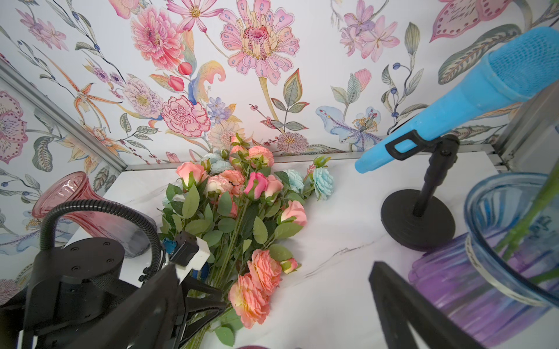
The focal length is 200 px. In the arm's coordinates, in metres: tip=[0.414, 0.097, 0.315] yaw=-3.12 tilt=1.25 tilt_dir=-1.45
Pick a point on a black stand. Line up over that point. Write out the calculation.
Black stand: pixel (416, 217)
Where the gripper would land: (326, 342)
Gap right in the picture: about 0.191 m
Gap up in the picture: about 0.159 m
Picture right, in the arm's axes = (cos(yaw), sin(yaw)) = (cos(-3.12), sin(-3.12)) = (-1.000, -0.022)
Picture up, in the arm's axes = (-sin(yaw), cos(yaw)) = (0.022, -1.000)
Move = gap right * picture right + gap up * picture up = 0.191 * (-1.000, -0.022) + 0.159 * (0.022, -1.000) = (-0.188, -0.163) m
Goal = tip + move = (0.414, 0.097) + (-0.188, -0.163) = (0.226, -0.066) m
Distance to move = sqrt((-0.188)^2 + (-0.163)^2) = 0.249 m
Lined up already (within 0.02 m)? 0.249 >= 0.02, so no
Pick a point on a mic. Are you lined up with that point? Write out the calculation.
Mic: pixel (503, 73)
Where the gripper would land: (326, 342)
Gap right in the picture: about 0.191 m
Gap up in the picture: about 0.134 m
Picture right, in the arm's axes = (cos(yaw), sin(yaw)) = (cos(-3.12), sin(-3.12)) = (-1.000, -0.022)
Picture up, in the arm's axes = (-sin(yaw), cos(yaw)) = (0.022, -1.000)
Move = gap right * picture right + gap up * picture up = 0.191 * (-1.000, -0.022) + 0.134 * (0.022, -1.000) = (-0.188, -0.138) m
Goal = tip + move = (0.414, 0.097) + (-0.188, -0.138) = (0.226, -0.041) m
Distance to move = sqrt((-0.188)^2 + (-0.138)^2) = 0.233 m
Lined up (within 0.02 m)? 0.233 >= 0.02, so no
